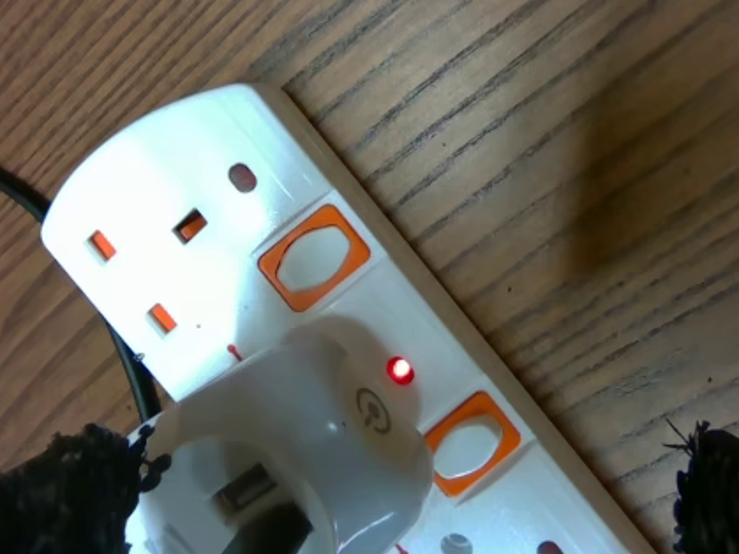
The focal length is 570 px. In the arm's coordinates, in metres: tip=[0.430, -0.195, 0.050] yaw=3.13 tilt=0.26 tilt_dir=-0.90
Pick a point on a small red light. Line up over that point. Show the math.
Small red light: at (399, 371)
Going straight down, the gripper lands at: (442, 371)
Error right in the image ≈ -0.009 m
Error up in the image ≈ 0.001 m
Image right, in the arm's axes = (cos(yaw), sin(yaw)) = (cos(3.13), sin(3.13)) = (-1.000, 0.012)
Image up, in the arm's axes = (-sin(yaw), cos(yaw)) = (-0.012, -1.000)
Move = error right * image right + error up * image up = -0.009 * (-1.000, 0.012) + 0.001 * (-0.012, -1.000) = (0.009, -0.001) m
New position = tip + move = (0.430, -0.195) + (0.009, -0.001) = (0.439, -0.196) m
Length of the move = sqrt(0.009^2 + (-0.001)^2) = 0.009 m
Lined up to begin with (within 0.02 m)? 0.009 < 0.02, so yes
